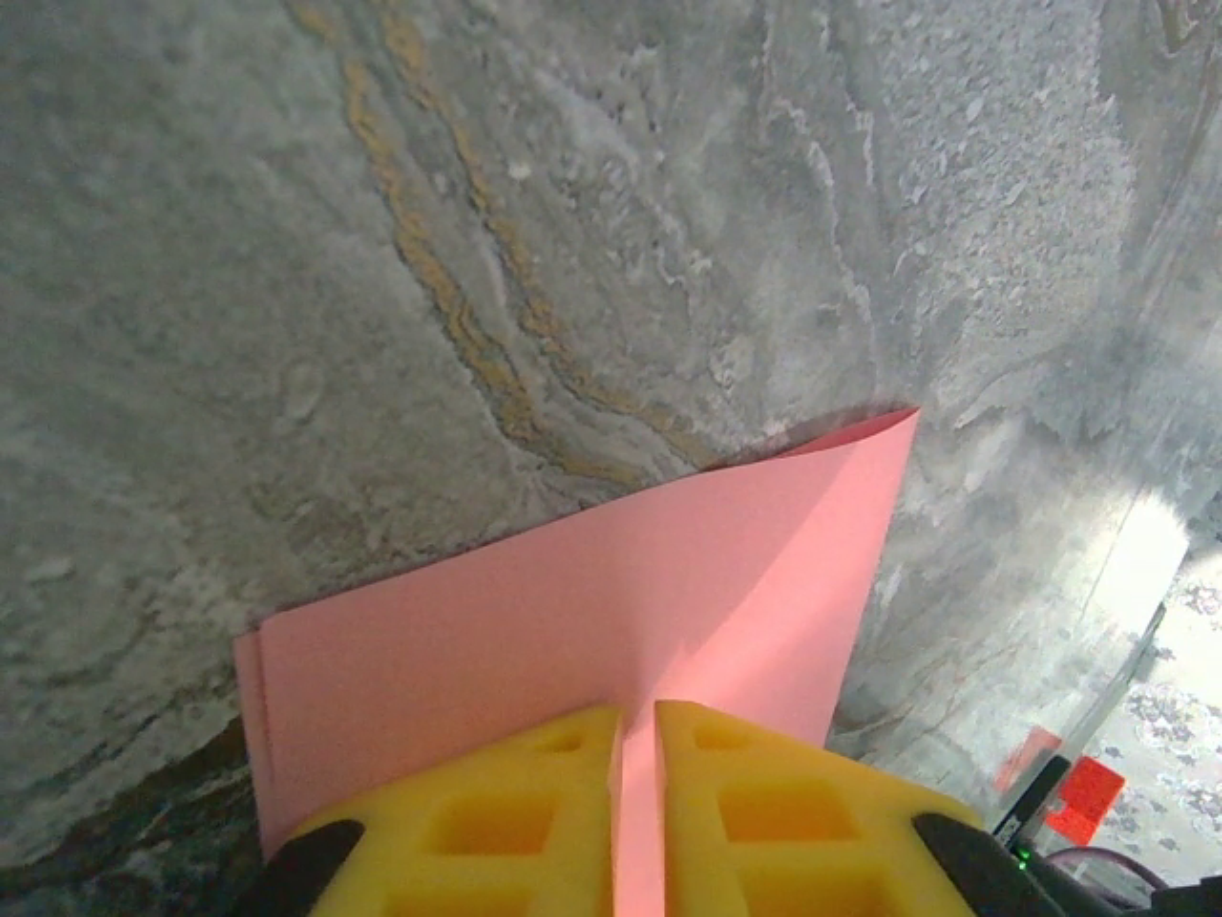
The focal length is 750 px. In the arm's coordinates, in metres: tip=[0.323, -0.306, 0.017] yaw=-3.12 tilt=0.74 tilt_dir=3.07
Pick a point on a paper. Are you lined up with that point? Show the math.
Paper: at (715, 587)
Where the gripper would land if lowered vertically: (617, 730)
Gap right in the picture ≈ 0.015 m
Gap up in the picture ≈ 0.015 m
Picture right, in the arm's axes = (cos(yaw), sin(yaw)) = (cos(-3.12), sin(-3.12)) = (-1.000, -0.022)
Picture up, in the arm's axes = (-sin(yaw), cos(yaw)) = (0.022, -1.000)
Move = gap right × picture right + gap up × picture up = 0.015 × (-1.000, -0.022) + 0.015 × (0.022, -1.000) = (-0.015, -0.015) m
Goal = tip + move = (0.323, -0.306) + (-0.015, -0.015) = (0.308, -0.321) m
Distance to move = √((-0.015)² + (-0.015)²) = 0.021 m
Lined up (within 0.02 m)? 0.021 ≥ 0.02, so no
